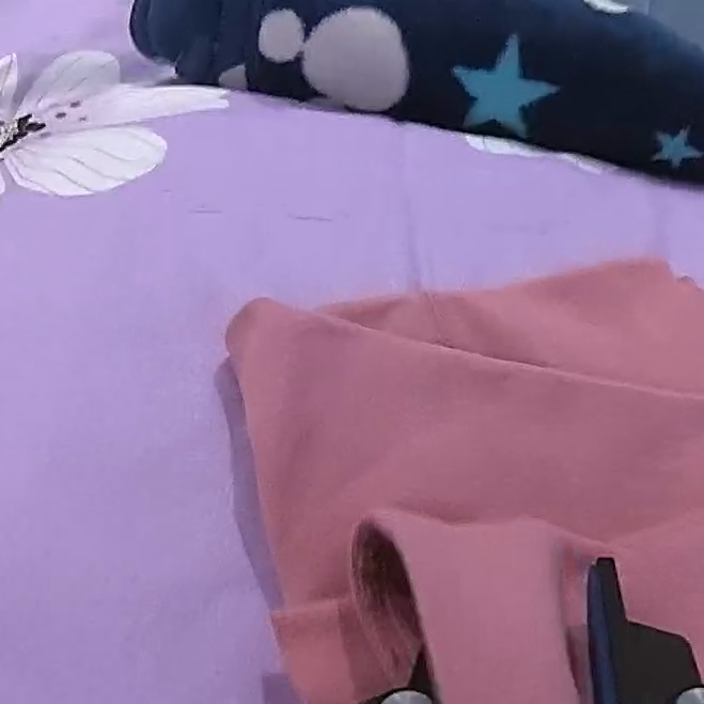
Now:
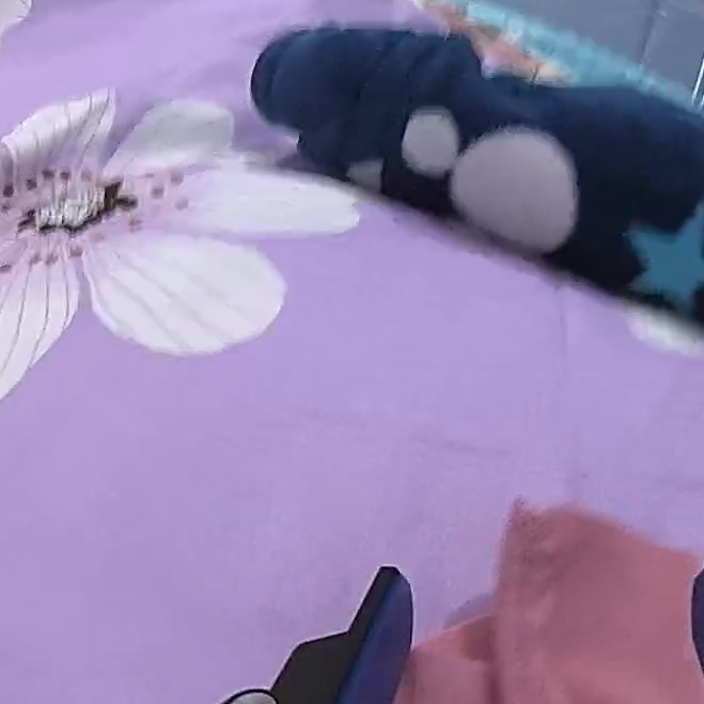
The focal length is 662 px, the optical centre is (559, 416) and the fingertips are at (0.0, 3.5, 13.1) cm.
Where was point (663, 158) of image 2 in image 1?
[475, 7]
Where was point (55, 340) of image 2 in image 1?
out of view
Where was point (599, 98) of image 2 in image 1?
out of view
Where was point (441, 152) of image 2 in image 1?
[291, 41]
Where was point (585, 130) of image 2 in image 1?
out of view
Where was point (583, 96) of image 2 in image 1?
out of view
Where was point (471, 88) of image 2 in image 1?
out of view
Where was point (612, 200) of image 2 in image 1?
[438, 51]
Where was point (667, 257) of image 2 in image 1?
[490, 86]
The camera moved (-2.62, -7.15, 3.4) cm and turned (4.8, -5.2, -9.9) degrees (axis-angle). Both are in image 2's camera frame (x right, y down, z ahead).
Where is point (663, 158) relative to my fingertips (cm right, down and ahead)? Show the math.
Match in image 1: (475, 7)
Lens distortion: too large to triangulate
Depth ≈ 26.7 cm
Right of the camera ≈ 4.5 cm
Down from the camera ≈ -11.1 cm
Offset = (right, down, depth) - fingertips = (4.5, -11.1, 26.7) - (0.0, 3.5, 13.1) = (4.5, -14.6, 13.6) cm
Would closing now pinch that exact spot? no
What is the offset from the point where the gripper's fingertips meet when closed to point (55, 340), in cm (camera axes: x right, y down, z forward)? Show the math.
Match in image 1: out of view, so can't triangulate
Depth ≈ 15.6 cm
Right of the camera ≈ -15.3 cm
Down from the camera ≈ -2.3 cm
Offset = (right, down, depth) - fingertips = (-15.3, -2.3, 15.6) - (0.0, 3.5, 13.1) = (-15.3, -5.8, 2.5) cm
Would closing now pinch that exact spot? no
